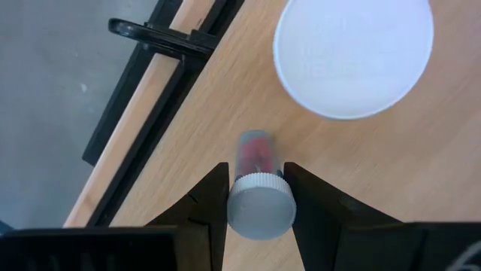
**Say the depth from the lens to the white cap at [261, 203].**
Around 3.3 inches

